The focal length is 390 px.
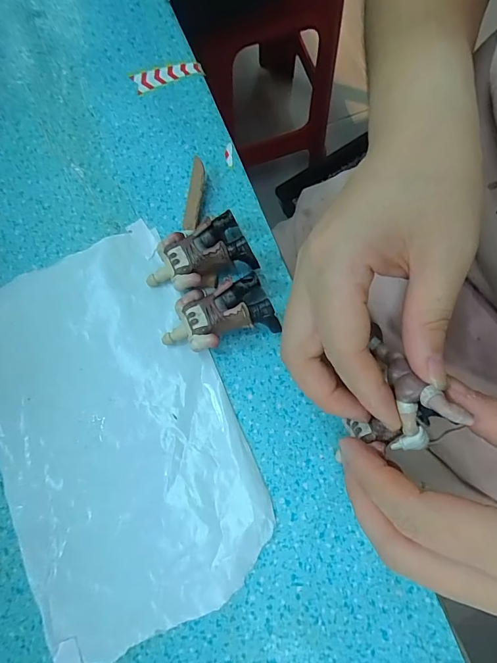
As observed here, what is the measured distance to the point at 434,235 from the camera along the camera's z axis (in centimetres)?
14.6

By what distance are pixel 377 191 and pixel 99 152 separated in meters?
0.179

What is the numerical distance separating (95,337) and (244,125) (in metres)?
1.088

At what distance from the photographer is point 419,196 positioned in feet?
0.472

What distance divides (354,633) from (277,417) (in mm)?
105

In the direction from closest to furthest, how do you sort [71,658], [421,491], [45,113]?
1. [421,491]
2. [71,658]
3. [45,113]

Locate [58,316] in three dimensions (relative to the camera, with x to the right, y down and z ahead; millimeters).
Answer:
(-106, -8, 215)

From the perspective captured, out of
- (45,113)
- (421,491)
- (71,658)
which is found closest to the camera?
(421,491)

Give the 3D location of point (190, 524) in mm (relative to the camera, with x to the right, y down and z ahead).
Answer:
(-28, 95, 190)

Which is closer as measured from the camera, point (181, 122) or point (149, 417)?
point (149, 417)

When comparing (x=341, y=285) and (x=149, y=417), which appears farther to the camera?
(x=149, y=417)

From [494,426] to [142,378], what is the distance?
0.541 feet

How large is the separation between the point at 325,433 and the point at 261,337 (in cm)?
6.2

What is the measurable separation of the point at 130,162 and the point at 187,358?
0.426 feet

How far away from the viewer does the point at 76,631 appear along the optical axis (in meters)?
0.178

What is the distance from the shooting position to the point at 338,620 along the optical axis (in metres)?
0.182

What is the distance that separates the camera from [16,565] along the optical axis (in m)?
0.185

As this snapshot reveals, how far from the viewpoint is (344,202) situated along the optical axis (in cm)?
15.3

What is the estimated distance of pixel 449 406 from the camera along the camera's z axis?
153 mm

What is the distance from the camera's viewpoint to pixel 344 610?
7.23 inches

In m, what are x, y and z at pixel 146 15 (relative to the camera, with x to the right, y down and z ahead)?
(-0.069, -0.216, 0.264)

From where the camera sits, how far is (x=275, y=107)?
1129 mm

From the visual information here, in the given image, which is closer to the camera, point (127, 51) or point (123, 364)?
point (123, 364)
